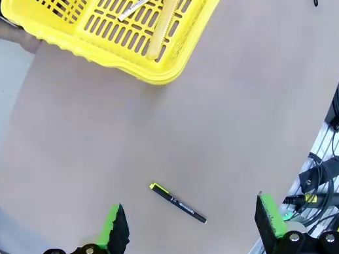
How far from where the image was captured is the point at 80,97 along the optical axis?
42.3 centimetres

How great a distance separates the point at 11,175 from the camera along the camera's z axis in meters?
0.436

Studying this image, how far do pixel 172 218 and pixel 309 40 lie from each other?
46.6 cm

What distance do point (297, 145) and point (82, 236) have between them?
49.1 centimetres

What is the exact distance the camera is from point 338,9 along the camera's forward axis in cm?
41.0

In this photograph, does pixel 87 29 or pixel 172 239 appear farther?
pixel 172 239

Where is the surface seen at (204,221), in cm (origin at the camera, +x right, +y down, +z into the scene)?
(6.8, 18.6, 43.6)

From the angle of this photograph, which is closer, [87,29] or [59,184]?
[87,29]

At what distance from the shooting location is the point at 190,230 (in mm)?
447

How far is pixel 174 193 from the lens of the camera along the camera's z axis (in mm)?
440

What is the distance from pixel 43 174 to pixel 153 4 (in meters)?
0.402

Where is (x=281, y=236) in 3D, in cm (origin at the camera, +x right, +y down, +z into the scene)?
(5.0, 4.9, 9.0)

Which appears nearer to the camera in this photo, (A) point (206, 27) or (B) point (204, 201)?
(A) point (206, 27)

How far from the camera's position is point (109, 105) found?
0.425m

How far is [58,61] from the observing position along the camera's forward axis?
41.6 centimetres

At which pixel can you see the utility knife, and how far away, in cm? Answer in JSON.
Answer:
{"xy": [157, 30], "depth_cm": 39.8}

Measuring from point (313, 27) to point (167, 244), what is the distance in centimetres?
56.0

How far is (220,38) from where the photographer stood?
41.6cm
